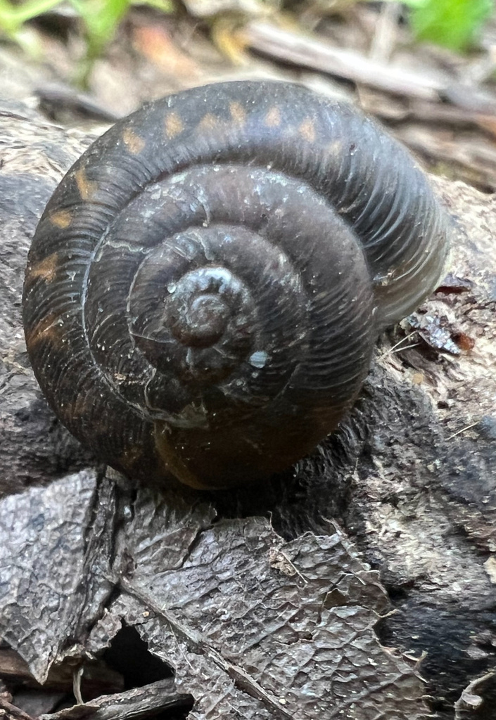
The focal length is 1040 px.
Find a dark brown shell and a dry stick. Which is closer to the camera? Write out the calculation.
Dark brown shell: at (226, 278), depth ≈ 4.8 cm
Dry stick: at (340, 62), depth ≈ 8.5 cm
Depths: 4.8 < 8.5
Closer to the camera: dark brown shell
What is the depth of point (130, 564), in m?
0.053
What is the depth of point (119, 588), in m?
0.053
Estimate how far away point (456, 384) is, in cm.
5.7
